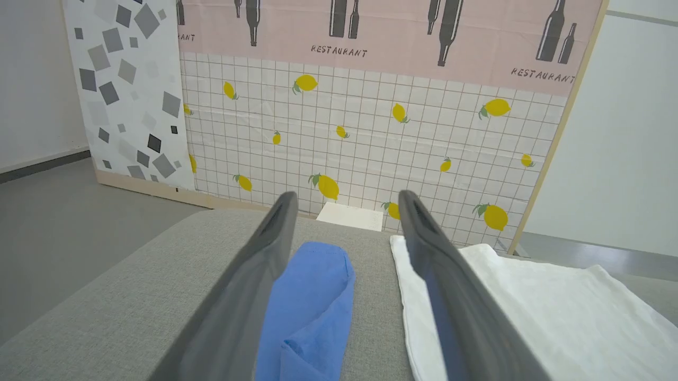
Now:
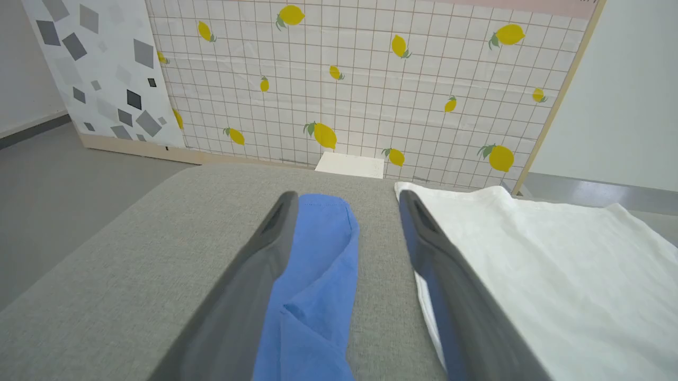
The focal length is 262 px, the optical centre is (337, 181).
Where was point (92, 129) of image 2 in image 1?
[109, 166]
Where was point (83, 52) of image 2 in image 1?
[116, 98]
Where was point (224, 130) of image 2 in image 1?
[234, 176]
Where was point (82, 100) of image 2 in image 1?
[106, 140]
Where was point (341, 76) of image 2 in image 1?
[346, 135]
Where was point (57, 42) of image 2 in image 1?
[94, 88]
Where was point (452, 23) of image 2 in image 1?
[445, 96]
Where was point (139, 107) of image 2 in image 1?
[157, 150]
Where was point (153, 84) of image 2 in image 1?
[175, 131]
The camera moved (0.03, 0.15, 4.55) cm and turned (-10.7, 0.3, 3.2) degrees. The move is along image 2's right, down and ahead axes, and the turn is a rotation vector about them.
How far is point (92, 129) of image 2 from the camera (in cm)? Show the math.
Same point in image 1: (109, 166)
Lens distortion: too large to triangulate
Depth by eye ~ 112.2 cm
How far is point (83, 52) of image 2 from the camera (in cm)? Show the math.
Same point in image 1: (116, 98)
Lens distortion: too large to triangulate
Depth by eye ~ 91.7 cm
